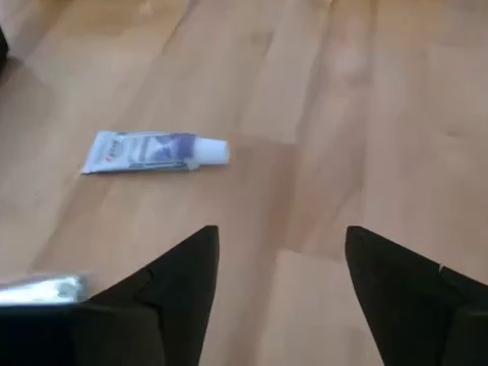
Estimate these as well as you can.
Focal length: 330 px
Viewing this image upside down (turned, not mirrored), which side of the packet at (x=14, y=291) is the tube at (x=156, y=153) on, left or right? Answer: left
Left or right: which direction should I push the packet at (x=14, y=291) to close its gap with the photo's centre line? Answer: right
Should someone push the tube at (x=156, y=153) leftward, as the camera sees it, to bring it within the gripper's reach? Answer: no
